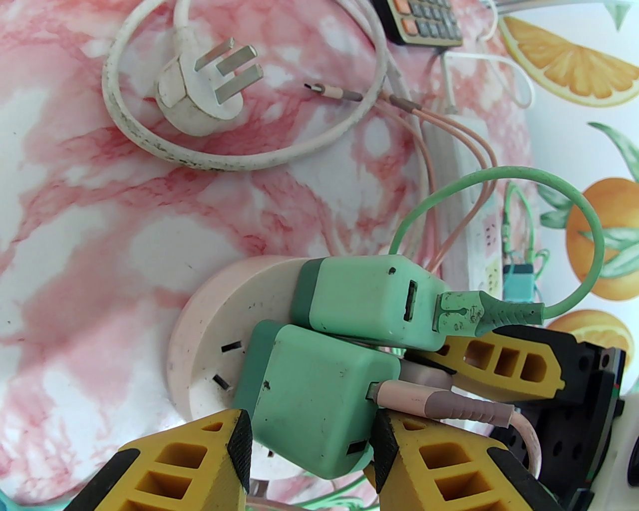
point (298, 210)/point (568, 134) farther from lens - Point (568, 134)
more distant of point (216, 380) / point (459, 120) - Point (459, 120)
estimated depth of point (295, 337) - 0.098m
